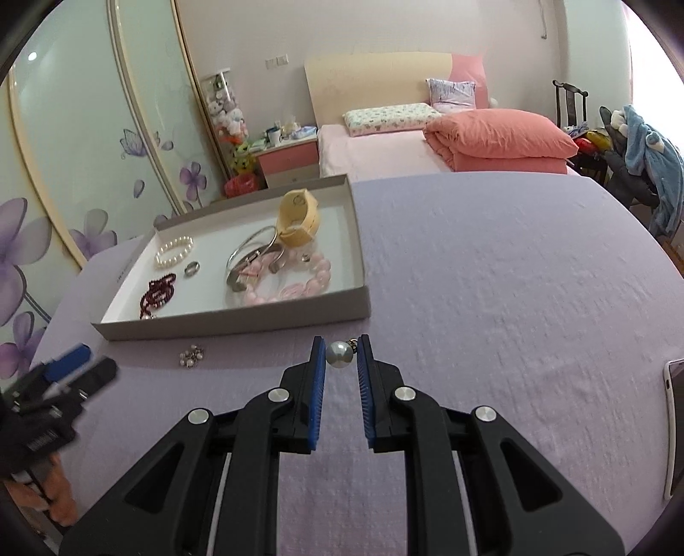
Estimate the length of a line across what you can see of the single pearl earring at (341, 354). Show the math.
Physical span ≈ 1.3 cm
Opposite edges: (340, 340), (343, 367)
Apparent span = sqrt((343 - 340)^2 + (367 - 340)^2) = 27 px
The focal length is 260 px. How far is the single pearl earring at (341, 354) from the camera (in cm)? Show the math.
Depth = focal length * physical span / apparent span = 260 * 1.3 / 27 = 12.5 cm
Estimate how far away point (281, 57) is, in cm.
146.6
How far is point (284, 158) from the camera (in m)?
1.757
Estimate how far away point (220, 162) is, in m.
1.968
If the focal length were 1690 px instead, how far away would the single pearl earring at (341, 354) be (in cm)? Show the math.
Depth = focal length * physical span / apparent span = 1690 * 1.3 / 27 = 81.4 cm
